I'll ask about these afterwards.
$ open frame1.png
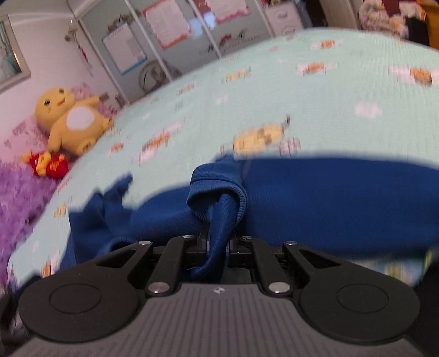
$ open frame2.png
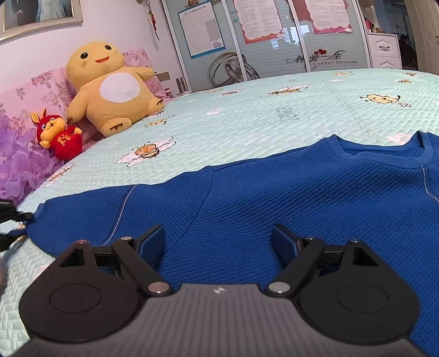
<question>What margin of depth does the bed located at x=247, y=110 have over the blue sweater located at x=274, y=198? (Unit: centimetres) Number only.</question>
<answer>33</answer>
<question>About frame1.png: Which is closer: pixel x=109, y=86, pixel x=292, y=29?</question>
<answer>pixel x=292, y=29</answer>
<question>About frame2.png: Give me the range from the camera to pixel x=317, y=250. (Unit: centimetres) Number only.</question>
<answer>8</answer>
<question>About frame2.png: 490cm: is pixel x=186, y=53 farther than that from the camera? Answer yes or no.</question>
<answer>No.</answer>
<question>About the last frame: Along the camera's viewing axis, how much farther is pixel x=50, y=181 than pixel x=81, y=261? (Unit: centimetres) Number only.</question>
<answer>43</answer>
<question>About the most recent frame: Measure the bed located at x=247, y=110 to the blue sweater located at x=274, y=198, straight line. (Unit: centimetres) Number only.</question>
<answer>38</answer>
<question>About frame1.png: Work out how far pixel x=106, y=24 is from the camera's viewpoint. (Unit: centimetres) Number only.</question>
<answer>171</answer>
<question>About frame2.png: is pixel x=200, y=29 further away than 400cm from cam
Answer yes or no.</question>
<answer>No.</answer>
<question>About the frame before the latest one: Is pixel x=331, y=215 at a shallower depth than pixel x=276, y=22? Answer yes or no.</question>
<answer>Yes.</answer>
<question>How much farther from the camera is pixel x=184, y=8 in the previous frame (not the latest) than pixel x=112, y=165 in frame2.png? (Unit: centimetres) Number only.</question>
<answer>132</answer>
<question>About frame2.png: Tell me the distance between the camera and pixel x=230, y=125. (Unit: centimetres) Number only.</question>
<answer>42</answer>
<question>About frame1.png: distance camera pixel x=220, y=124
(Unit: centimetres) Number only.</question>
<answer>46</answer>
